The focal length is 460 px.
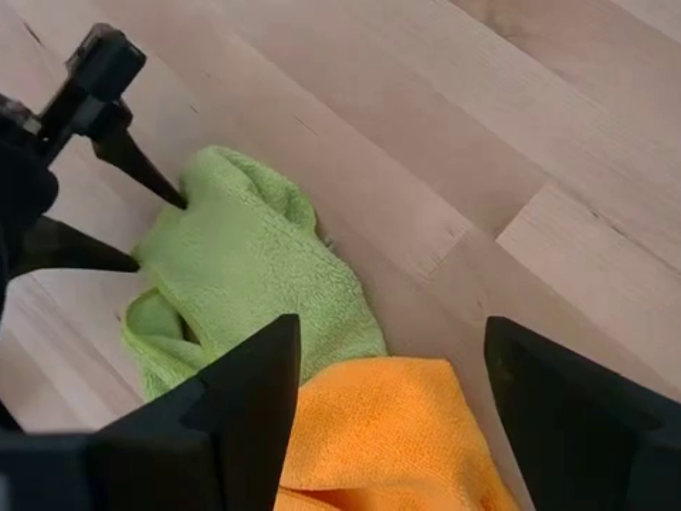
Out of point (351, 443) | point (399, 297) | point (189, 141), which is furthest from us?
point (189, 141)

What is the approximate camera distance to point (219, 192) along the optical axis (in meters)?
0.295

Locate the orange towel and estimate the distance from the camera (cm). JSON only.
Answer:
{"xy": [388, 440], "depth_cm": 23.4}

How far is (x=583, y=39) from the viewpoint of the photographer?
0.833ft

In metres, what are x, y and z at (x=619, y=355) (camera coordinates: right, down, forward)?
(0.150, 0.054, 0.240)

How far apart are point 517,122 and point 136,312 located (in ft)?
0.858

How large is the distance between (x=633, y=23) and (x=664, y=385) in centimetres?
19.8

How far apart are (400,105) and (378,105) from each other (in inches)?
0.57

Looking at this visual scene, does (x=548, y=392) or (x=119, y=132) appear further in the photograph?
(x=119, y=132)

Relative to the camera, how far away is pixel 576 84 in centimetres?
25.4

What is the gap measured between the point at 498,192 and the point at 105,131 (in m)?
0.222

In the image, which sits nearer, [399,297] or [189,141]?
[399,297]

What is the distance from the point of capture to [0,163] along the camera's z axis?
0.197m

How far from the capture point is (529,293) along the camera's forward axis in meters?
0.255

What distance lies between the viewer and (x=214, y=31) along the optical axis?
1.075 feet

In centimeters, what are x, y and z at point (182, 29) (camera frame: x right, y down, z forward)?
(-11.4, -16.3, 33.6)

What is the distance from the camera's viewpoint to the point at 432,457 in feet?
0.730

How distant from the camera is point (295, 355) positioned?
96 mm
